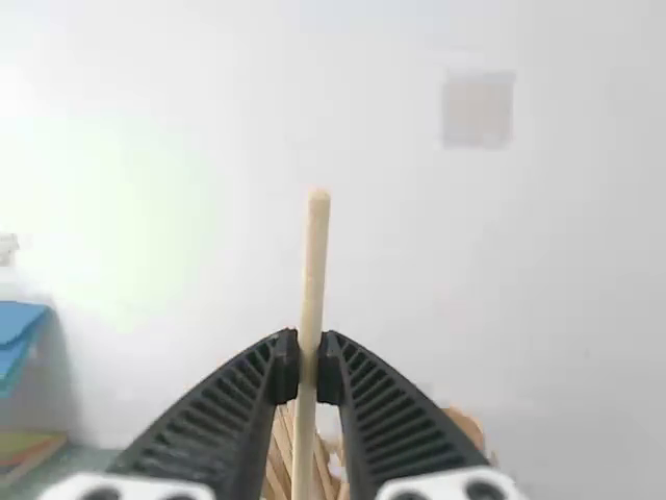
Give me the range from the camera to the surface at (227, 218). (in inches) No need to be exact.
18 in

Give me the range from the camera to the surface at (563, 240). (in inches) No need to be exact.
15 in

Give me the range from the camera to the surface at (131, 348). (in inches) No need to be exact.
22 in

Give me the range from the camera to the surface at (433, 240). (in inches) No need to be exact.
17 in

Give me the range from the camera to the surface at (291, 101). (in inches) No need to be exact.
16 in

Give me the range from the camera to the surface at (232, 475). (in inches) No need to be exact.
3 in

